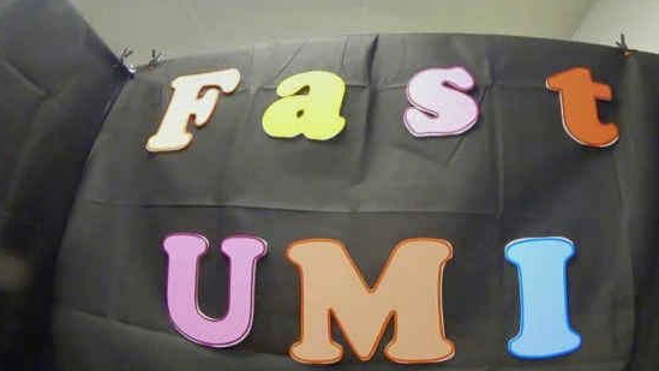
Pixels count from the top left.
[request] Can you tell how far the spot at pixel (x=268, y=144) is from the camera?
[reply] 101.9cm
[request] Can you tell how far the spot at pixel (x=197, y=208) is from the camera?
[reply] 97.4cm
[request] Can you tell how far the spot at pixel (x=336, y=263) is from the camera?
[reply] 83.6cm
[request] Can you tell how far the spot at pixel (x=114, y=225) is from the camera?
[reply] 101.2cm
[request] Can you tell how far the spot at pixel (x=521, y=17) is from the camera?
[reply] 206.6cm
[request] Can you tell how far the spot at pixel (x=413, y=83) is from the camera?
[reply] 103.3cm
